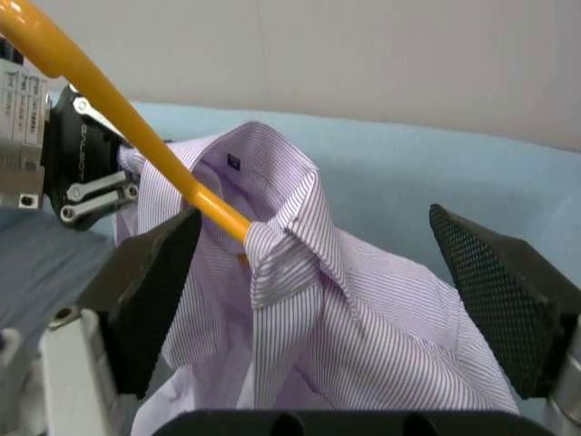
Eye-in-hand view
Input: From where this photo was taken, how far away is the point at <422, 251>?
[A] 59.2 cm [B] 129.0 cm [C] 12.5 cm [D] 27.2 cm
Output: [A]
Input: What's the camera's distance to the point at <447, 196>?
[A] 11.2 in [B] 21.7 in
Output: [B]
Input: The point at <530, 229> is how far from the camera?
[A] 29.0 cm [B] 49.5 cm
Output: [B]
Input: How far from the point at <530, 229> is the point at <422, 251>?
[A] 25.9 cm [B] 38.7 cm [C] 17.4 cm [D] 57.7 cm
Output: [C]
